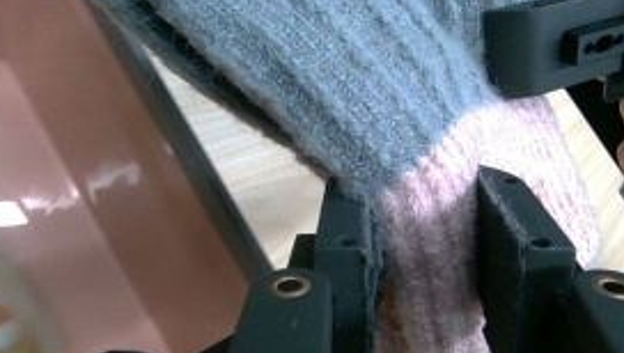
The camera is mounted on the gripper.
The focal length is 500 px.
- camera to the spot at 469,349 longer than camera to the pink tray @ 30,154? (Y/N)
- N
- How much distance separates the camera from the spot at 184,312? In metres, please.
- 0.207 meters
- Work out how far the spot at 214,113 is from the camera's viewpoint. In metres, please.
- 0.294 meters
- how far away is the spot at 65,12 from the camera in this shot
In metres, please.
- 0.200 meters
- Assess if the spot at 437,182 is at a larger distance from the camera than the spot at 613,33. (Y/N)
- N
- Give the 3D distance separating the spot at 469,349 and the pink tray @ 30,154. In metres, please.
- 0.209 meters
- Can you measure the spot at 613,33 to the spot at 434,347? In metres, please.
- 0.095 meters
